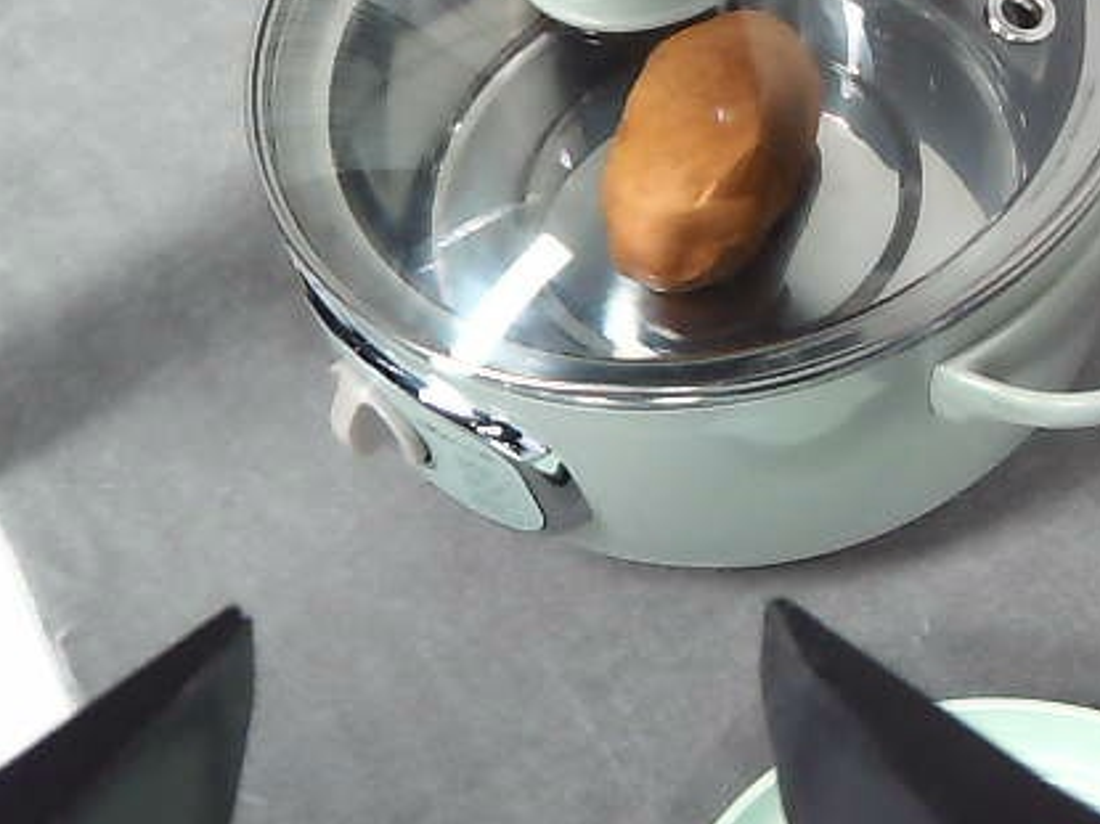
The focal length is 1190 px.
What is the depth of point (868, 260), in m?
0.38
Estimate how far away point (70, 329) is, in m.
0.50
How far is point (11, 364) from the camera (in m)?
0.50
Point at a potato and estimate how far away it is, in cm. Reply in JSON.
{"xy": [711, 154], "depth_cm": 34.0}
